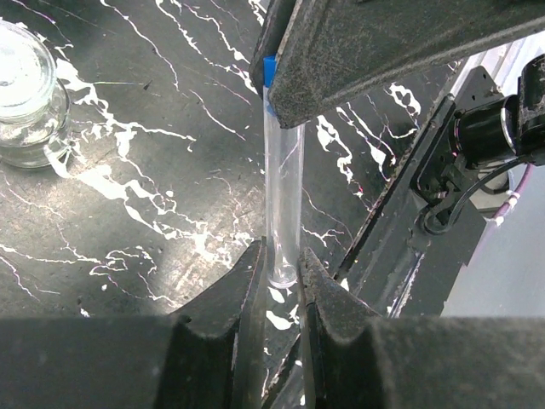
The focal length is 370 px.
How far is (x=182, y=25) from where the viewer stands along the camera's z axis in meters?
0.28

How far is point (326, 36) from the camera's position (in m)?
0.09

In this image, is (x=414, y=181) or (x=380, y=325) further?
(x=414, y=181)

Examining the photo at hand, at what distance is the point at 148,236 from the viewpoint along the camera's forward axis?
0.25m

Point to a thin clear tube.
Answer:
(283, 196)

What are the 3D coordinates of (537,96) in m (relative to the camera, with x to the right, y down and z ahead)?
(0.222, -0.090, 0.296)

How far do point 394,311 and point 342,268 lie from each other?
0.07m

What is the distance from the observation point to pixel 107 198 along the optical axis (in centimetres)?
23.8

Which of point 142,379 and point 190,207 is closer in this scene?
point 142,379

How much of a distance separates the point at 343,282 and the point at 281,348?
0.255 feet

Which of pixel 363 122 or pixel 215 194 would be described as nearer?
pixel 215 194

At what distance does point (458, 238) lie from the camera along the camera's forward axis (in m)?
0.39

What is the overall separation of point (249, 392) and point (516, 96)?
1.298 feet

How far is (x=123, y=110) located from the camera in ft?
0.82

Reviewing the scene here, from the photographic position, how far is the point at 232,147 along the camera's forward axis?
0.921ft

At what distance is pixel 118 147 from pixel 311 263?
18.0cm

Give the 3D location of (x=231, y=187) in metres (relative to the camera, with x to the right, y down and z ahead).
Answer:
(-0.031, -0.012, 0.277)

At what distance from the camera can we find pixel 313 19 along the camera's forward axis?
0.09 m
